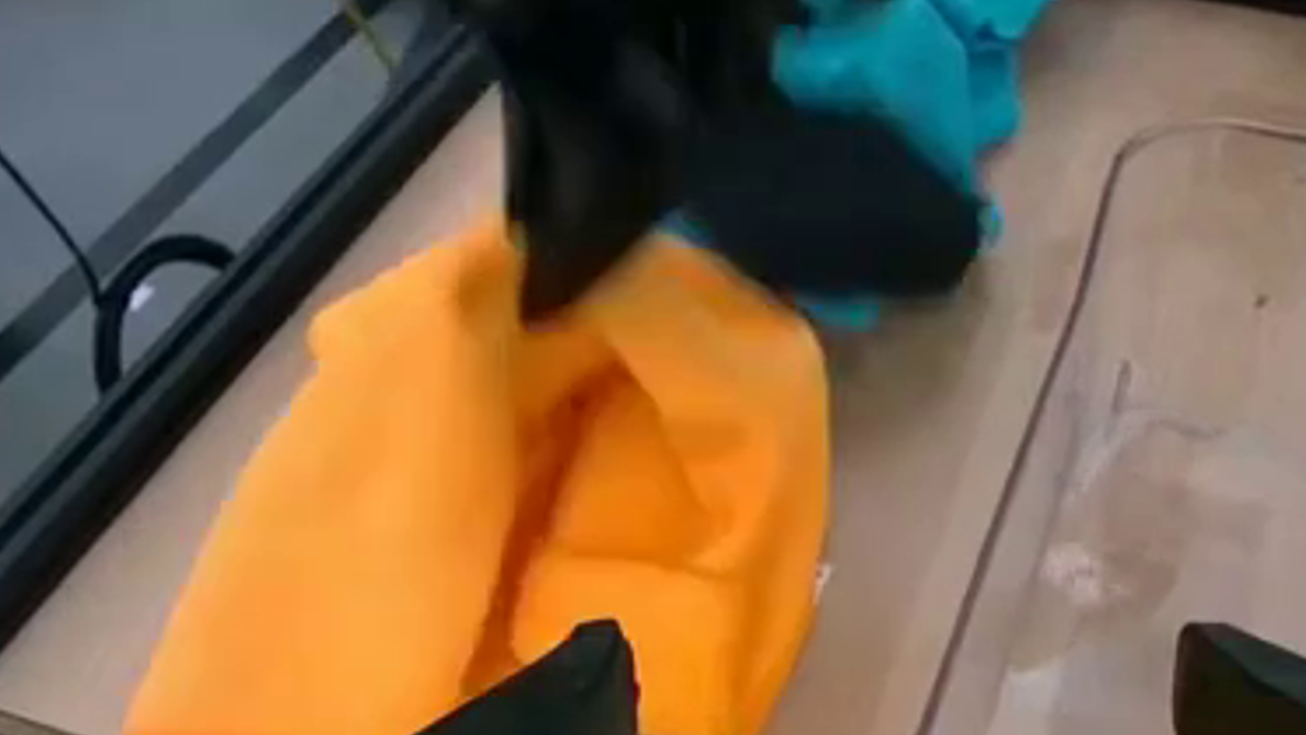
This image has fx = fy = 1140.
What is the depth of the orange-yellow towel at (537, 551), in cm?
33.8
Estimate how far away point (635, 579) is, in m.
0.315
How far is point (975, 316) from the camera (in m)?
0.414
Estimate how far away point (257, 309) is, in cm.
41.1
